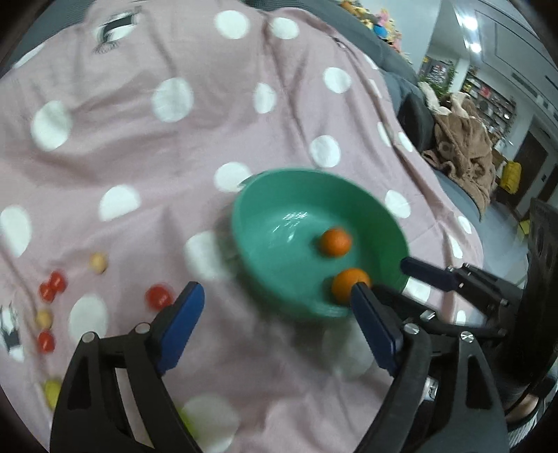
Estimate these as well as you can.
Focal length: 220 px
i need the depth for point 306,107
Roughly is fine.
That's 40 cm.
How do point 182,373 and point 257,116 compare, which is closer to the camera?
It looks like point 182,373 is nearer.
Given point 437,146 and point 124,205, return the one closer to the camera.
The closer one is point 124,205.
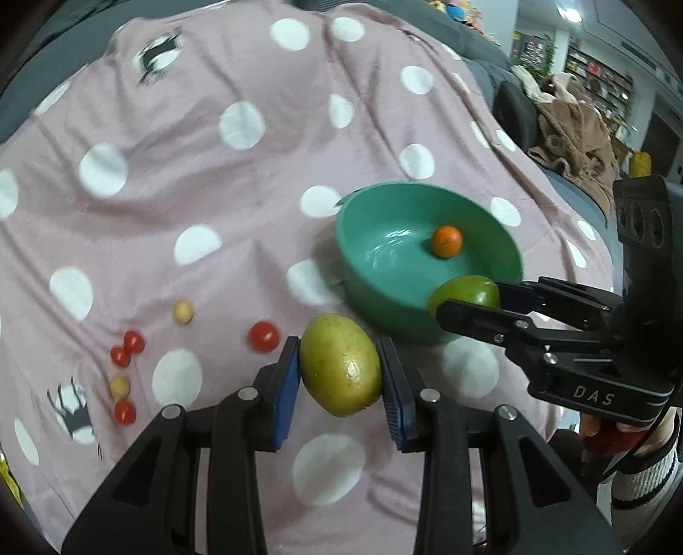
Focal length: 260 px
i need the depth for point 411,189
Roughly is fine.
That's 32 cm.
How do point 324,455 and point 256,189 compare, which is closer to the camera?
It looks like point 324,455 is nearer.
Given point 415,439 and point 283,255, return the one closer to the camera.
The closer one is point 415,439.
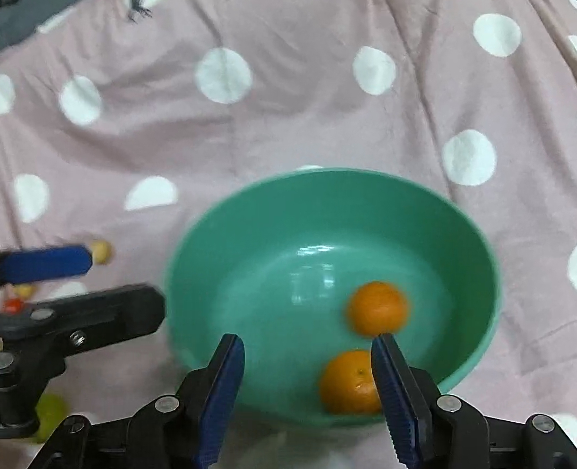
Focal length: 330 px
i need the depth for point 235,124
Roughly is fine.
That's 40 cm.
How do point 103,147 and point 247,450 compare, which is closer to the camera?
It looks like point 247,450 is nearer.
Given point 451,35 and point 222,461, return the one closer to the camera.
The closer one is point 222,461.
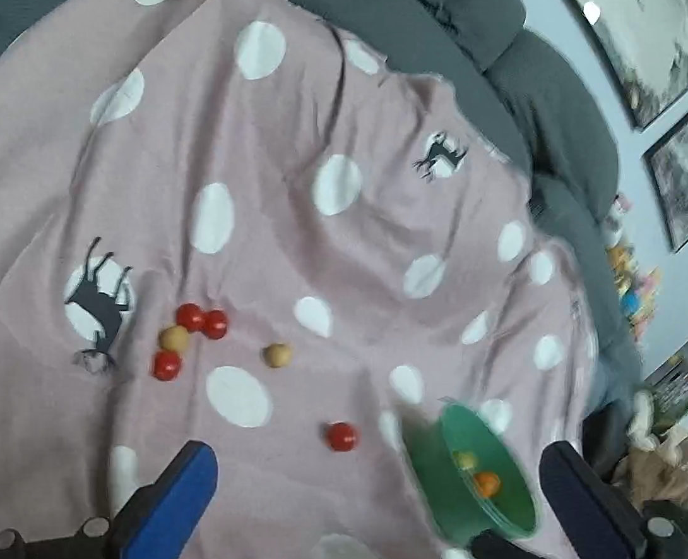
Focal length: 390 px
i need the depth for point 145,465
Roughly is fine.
That's 22 cm.
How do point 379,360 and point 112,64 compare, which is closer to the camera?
It looks like point 112,64 is nearer.
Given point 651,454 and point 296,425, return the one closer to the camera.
The closer one is point 296,425.
